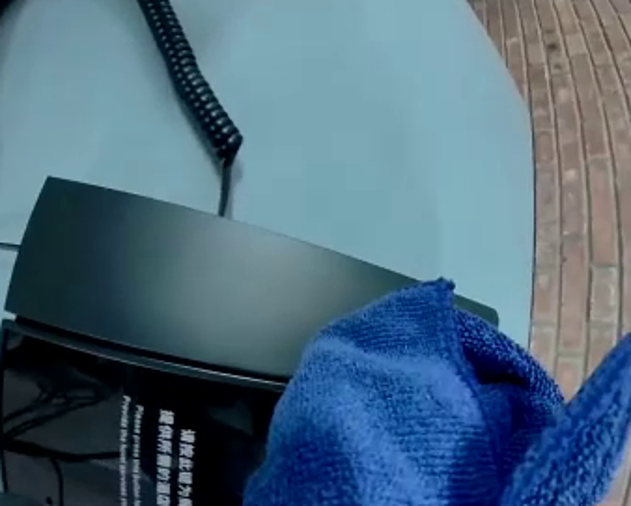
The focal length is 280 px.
Q: The spot at pixel (422, 195) and the telephone seen at (180, 310): which one is nearer to the camera?
1. the spot at pixel (422, 195) 2. the telephone seen at (180, 310)
A: 2. the telephone seen at (180, 310)
Q: The spot at pixel (424, 182) and the spot at pixel (590, 256): which one is nearer to the camera?
1. the spot at pixel (424, 182) 2. the spot at pixel (590, 256)
A: 1. the spot at pixel (424, 182)
Q: The spot at pixel (448, 170) and the spot at pixel (560, 359): which one is nearer to the camera?
1. the spot at pixel (560, 359) 2. the spot at pixel (448, 170)
A: 2. the spot at pixel (448, 170)
Q: The spot at pixel (320, 254) and the spot at pixel (280, 139): which one is nearer to the camera?
1. the spot at pixel (280, 139) 2. the spot at pixel (320, 254)
A: 2. the spot at pixel (320, 254)
Q: Estimate the real-world distance between the telephone seen at (180, 310) and the spot at pixel (280, 139).
1. 25.5 centimeters 2. 12.0 centimeters
A: 2. 12.0 centimeters
Q: What's the 3D distance the spot at pixel (422, 195) to the spot at pixel (560, 359)?
1. 24.7 centimeters 2. 43.6 centimeters 3. 14.0 centimeters
A: 2. 43.6 centimeters
